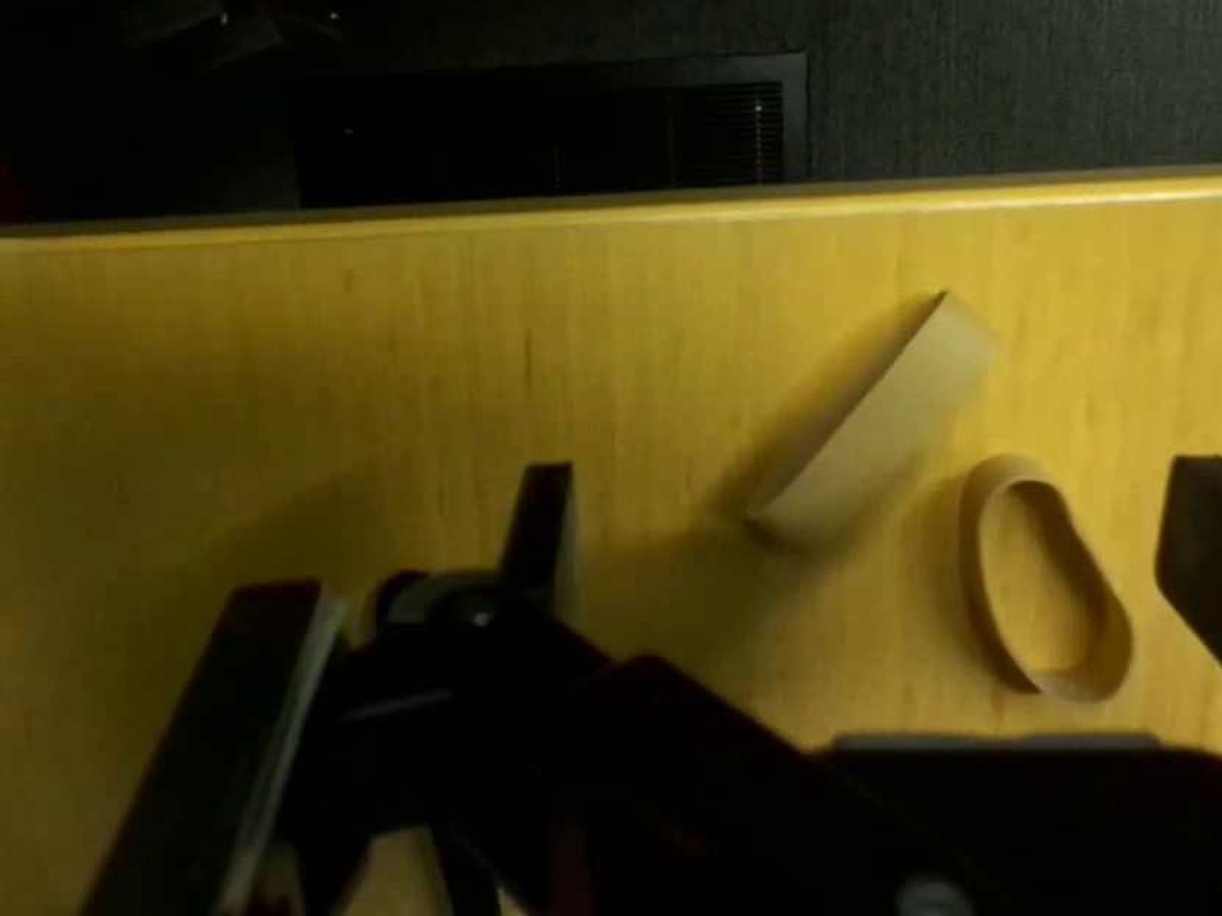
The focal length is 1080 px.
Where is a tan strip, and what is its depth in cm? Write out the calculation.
Pixel: (1090, 678)
Edges: (972, 619), (1092, 553)
Apparent size = √((1092 − 972)² + (619 − 553)²) = 137 px
Real size ≈ 2.7 cm
Depth = focal length × real size / apparent size = 1080 × 2.7 / 137 = 21.3 cm
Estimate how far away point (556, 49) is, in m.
0.91
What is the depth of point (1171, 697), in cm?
22.8
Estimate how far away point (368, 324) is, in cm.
20.4
